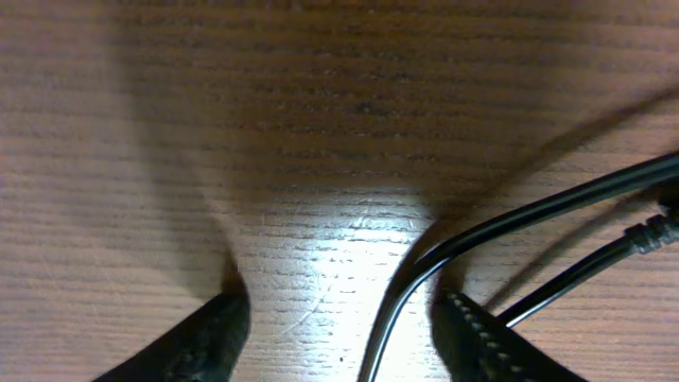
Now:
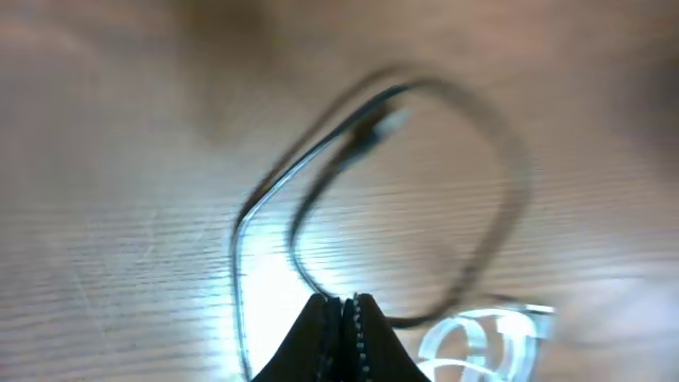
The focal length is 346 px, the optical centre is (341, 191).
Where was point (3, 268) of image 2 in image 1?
out of view
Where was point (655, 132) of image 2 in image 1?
out of view
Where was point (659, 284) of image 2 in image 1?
out of view
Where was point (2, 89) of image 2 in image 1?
out of view
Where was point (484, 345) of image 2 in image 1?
out of view
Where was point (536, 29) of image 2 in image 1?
out of view
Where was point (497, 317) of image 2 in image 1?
out of view
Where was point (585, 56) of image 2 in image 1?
out of view
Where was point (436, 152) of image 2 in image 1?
out of view
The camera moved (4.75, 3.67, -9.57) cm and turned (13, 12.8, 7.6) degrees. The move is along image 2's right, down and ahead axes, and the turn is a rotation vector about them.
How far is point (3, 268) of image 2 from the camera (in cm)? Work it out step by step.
Match in image 1: out of view, so can't triangulate
Estimated depth ≈ 15.8 cm
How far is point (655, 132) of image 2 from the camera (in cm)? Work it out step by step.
Match in image 1: out of view, so can't triangulate
Estimated depth ≈ 24.5 cm
